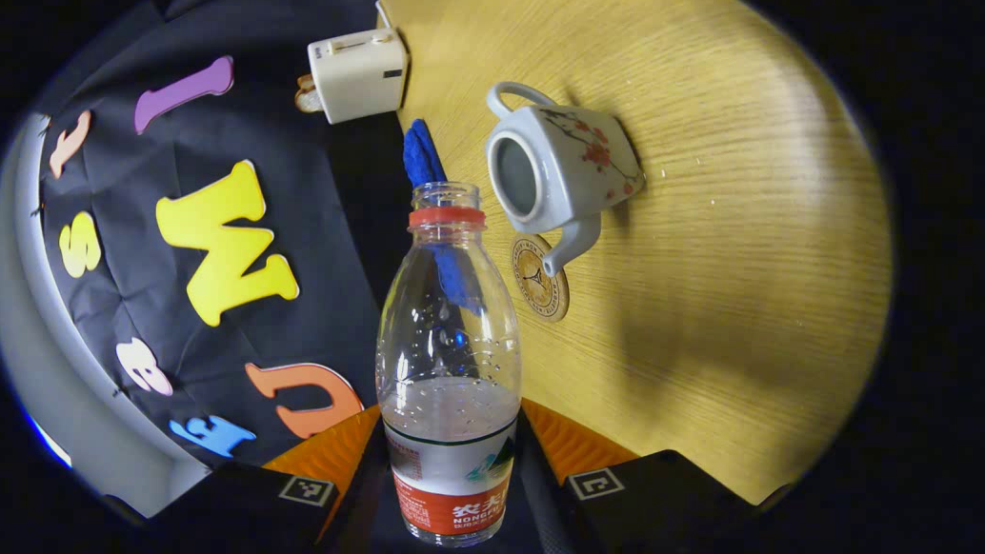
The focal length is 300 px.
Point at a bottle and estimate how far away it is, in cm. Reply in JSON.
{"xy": [448, 364], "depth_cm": 9.4}
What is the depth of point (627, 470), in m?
0.060
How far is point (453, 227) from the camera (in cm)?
10.1
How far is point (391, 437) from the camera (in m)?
0.100
